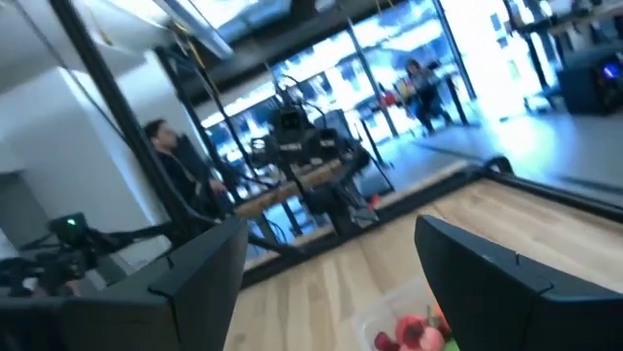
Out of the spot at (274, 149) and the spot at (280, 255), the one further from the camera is the spot at (280, 255).
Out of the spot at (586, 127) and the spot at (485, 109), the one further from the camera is the spot at (485, 109).
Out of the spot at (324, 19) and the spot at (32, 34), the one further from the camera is the spot at (324, 19).
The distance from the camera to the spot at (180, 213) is 80 cm.
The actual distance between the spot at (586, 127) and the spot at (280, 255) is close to 310 cm.
